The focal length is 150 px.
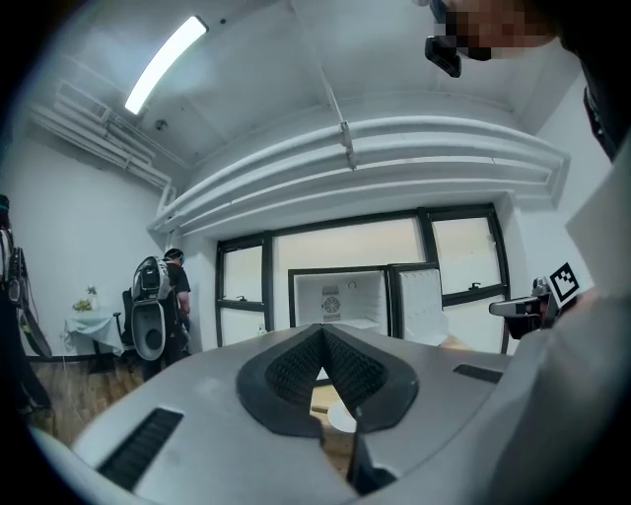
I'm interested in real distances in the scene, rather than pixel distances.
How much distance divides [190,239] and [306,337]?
2.605 m

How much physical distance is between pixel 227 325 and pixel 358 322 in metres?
1.896

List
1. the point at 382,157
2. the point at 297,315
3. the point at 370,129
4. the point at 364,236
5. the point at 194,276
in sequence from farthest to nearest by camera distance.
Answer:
1. the point at 194,276
2. the point at 364,236
3. the point at 382,157
4. the point at 370,129
5. the point at 297,315

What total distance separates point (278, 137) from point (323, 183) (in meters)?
0.937

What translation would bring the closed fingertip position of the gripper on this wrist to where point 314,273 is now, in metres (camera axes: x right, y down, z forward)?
(-0.020, 0.025, 0.443)

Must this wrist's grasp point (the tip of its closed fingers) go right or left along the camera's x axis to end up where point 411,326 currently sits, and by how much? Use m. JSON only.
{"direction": "right", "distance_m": 0.407}

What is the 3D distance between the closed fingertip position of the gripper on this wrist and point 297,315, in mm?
457

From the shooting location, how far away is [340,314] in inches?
29.23

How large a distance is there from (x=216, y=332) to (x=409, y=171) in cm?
289.7

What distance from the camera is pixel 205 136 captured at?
1.521 m

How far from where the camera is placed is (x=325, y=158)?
0.946 m

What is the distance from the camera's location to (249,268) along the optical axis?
1.749m

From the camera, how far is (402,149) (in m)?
0.810

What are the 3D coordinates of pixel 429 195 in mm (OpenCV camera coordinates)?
(931, -476, 1023)

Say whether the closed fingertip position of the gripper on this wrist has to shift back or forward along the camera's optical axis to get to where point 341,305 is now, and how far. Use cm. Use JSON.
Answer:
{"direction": "forward", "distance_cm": 64.2}

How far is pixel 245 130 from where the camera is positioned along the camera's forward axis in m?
1.595

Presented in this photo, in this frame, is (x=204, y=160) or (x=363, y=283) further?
(x=204, y=160)

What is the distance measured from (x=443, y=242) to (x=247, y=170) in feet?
5.866

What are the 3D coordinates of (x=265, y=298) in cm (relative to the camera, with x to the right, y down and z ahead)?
(-57.5, 50.8, 157.1)

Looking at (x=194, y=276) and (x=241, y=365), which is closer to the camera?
(x=241, y=365)

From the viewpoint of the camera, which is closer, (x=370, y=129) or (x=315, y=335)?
(x=315, y=335)

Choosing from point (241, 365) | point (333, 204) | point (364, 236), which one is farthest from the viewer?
point (364, 236)

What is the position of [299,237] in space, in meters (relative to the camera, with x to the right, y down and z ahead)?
(-0.201, -0.174, 1.633)

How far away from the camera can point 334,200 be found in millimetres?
1246

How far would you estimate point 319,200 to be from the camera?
4.229ft

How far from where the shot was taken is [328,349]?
9.5 centimetres

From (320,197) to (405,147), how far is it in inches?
30.81
